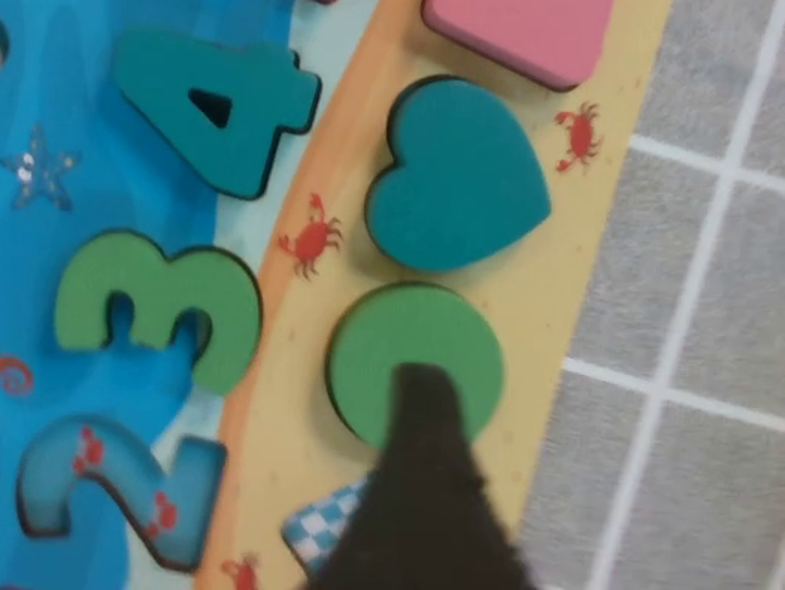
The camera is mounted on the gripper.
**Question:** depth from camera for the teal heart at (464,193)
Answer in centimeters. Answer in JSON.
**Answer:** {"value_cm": 17.1}

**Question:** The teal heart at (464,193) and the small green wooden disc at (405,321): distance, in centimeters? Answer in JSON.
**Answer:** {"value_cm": 2.7}

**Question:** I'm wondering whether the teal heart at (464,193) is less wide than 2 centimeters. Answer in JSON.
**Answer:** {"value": false}

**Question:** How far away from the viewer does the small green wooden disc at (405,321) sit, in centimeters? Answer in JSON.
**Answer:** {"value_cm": 17.2}

